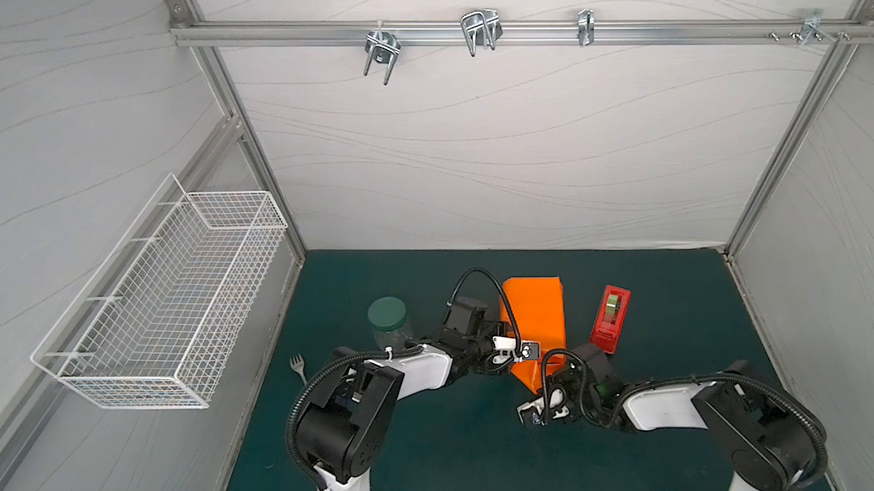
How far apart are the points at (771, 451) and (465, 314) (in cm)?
47.9
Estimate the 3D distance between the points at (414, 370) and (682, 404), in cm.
35.1
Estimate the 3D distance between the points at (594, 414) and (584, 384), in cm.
5.2
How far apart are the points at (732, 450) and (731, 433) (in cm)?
2.8
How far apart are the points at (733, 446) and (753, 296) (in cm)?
82.5
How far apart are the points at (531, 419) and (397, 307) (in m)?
0.376
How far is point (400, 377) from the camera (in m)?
0.528
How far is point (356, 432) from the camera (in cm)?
50.1
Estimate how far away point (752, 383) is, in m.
0.502
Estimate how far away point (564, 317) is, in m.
1.031
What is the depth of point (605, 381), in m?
0.775
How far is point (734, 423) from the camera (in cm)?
50.3
